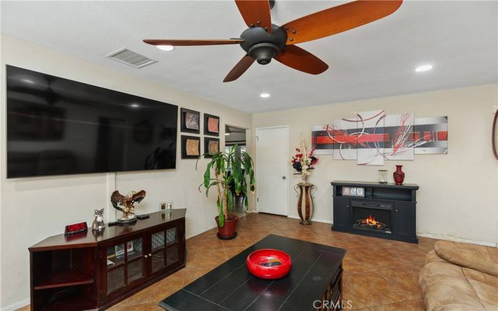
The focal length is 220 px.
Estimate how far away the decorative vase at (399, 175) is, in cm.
378.1
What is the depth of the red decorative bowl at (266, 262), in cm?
167.7
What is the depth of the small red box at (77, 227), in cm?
226.6
